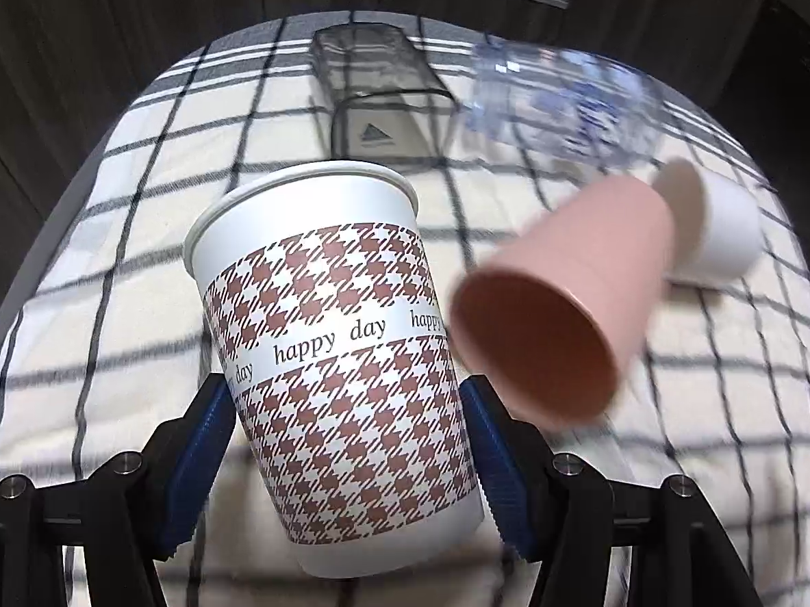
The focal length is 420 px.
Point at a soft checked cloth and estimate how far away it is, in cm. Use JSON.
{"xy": [109, 352], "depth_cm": 16.8}
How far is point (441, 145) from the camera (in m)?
0.240
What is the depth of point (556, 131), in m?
0.201
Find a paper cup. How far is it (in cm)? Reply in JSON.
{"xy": [307, 265], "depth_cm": 9.0}
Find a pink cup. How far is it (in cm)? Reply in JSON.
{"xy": [550, 318], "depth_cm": 15.2}
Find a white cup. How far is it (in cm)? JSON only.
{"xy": [702, 259], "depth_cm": 15.2}
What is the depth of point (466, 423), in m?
0.098
